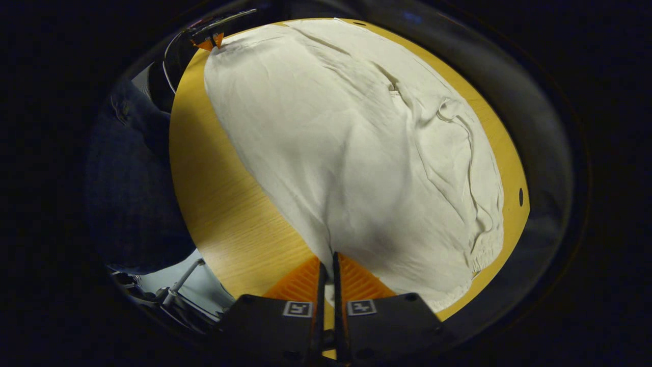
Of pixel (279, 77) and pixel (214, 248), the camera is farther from pixel (279, 77).
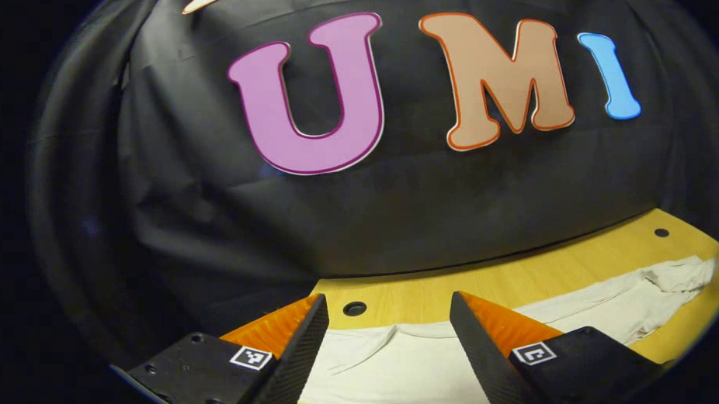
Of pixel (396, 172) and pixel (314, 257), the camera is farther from pixel (314, 257).
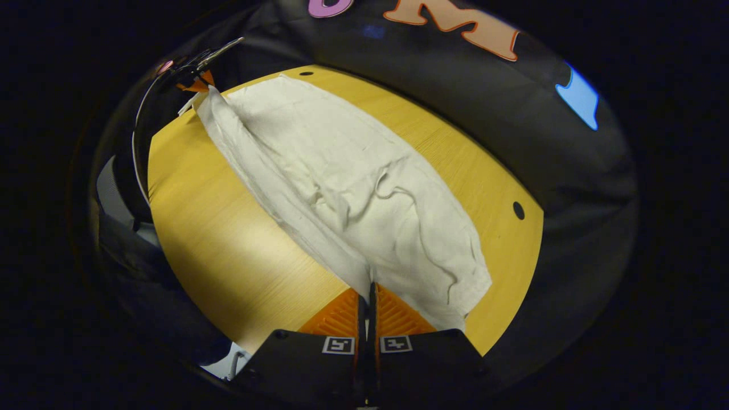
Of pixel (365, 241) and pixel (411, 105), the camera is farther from pixel (411, 105).
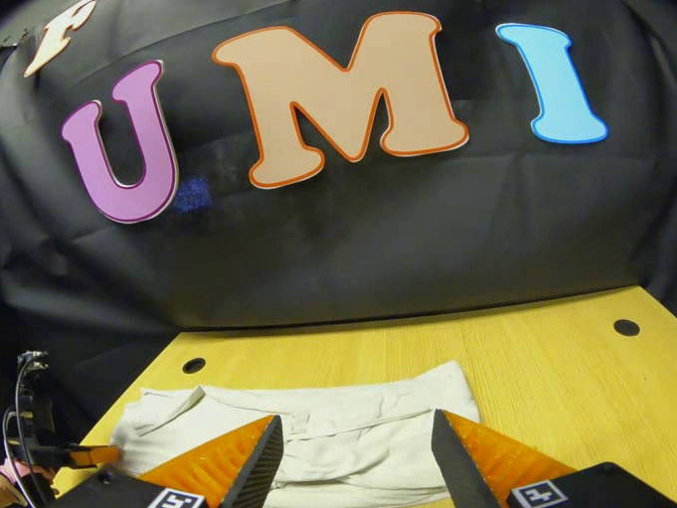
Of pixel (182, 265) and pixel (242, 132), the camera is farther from pixel (182, 265).
